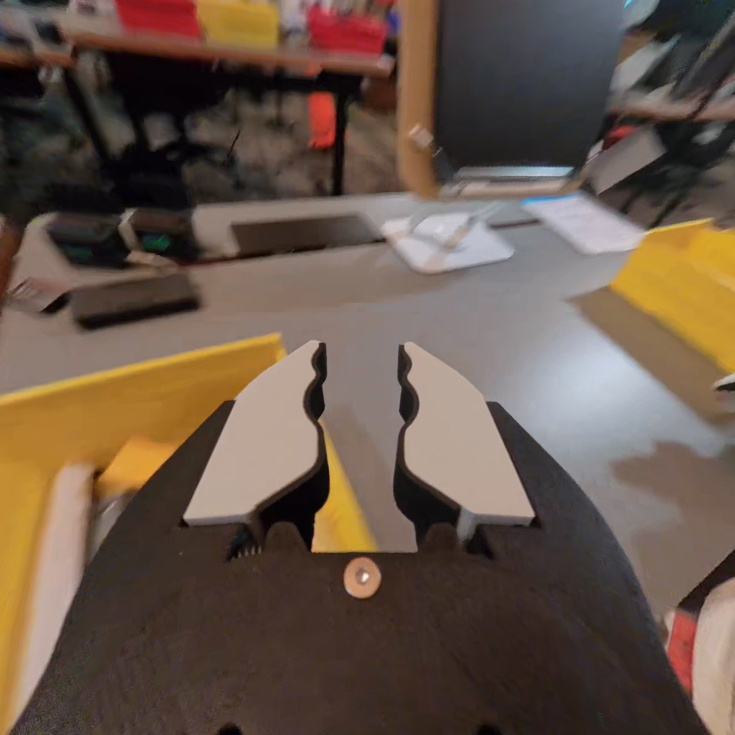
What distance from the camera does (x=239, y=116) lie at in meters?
2.91

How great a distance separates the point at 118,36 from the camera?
1020 mm

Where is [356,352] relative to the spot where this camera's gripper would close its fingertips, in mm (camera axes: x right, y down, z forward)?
(-12, -10, 252)

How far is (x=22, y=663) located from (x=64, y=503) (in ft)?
0.29

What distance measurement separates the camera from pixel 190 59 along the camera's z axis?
1.25 meters

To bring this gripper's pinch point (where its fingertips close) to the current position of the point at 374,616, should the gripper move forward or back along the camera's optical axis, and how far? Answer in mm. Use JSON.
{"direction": "back", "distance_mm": 99}

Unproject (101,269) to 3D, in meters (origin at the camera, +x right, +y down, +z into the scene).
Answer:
(-0.364, -0.134, 0.422)

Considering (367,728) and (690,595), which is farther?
(690,595)

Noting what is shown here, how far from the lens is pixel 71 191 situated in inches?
15.30

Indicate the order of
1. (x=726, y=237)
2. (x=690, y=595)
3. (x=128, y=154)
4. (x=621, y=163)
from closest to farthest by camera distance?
(x=690, y=595) → (x=726, y=237) → (x=128, y=154) → (x=621, y=163)

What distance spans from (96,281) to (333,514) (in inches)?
17.43

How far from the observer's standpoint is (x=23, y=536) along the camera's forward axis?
0.21 m

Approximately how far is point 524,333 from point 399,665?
1.618ft

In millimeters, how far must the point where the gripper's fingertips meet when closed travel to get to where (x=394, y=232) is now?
511

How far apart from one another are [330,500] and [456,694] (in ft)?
0.61

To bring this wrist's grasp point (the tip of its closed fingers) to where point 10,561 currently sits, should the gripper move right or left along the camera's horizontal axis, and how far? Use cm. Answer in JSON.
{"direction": "left", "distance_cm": 22.5}

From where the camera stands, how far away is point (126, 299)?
367mm

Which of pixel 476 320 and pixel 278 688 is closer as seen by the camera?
pixel 278 688

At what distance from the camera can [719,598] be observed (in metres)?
0.31

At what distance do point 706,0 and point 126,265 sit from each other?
6.53 metres

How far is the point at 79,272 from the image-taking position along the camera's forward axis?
1.356 feet

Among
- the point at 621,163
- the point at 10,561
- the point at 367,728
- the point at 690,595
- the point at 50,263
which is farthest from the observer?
the point at 621,163

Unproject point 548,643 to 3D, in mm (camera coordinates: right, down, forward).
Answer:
(25, 39, 43)

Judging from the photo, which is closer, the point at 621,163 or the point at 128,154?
the point at 128,154

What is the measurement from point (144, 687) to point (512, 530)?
0.06 metres

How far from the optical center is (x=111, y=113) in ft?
8.14

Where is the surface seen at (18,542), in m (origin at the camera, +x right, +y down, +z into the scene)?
(-0.231, 0.116, 0.204)
